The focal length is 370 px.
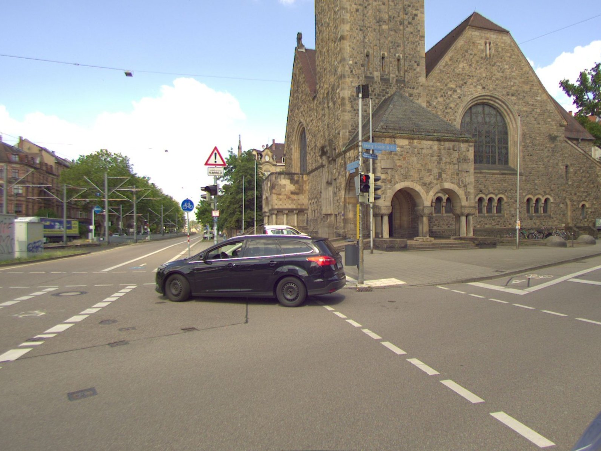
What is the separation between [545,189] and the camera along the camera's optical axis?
109 feet

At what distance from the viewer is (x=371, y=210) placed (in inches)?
750

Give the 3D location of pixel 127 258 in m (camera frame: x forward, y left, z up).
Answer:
(21.92, 9.88, -1.83)

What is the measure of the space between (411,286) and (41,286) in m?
10.5

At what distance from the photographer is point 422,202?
74.4ft

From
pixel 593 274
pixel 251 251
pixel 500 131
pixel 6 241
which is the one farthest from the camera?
pixel 500 131

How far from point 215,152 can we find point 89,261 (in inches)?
414

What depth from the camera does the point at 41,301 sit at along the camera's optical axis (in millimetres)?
8516

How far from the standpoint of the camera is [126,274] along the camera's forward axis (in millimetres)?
13923

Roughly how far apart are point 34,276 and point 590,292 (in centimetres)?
1651

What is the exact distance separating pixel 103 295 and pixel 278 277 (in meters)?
4.61

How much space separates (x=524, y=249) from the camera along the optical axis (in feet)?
67.5

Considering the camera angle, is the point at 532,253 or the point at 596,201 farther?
the point at 596,201

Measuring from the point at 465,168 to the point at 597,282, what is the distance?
1433cm

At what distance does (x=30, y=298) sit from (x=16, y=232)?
1270 centimetres

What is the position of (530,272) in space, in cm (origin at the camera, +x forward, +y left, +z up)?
(1227, -780, -152)

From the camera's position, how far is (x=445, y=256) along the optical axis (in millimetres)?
17037

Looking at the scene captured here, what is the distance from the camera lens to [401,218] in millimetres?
28403

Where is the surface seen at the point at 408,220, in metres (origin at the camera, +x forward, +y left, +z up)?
(28.19, -8.31, 0.34)

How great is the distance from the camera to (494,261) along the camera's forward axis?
48.5 ft

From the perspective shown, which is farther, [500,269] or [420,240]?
[420,240]

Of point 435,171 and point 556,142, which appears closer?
point 435,171

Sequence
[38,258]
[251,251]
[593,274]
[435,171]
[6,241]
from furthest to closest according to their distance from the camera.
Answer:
[435,171] → [38,258] → [6,241] → [593,274] → [251,251]
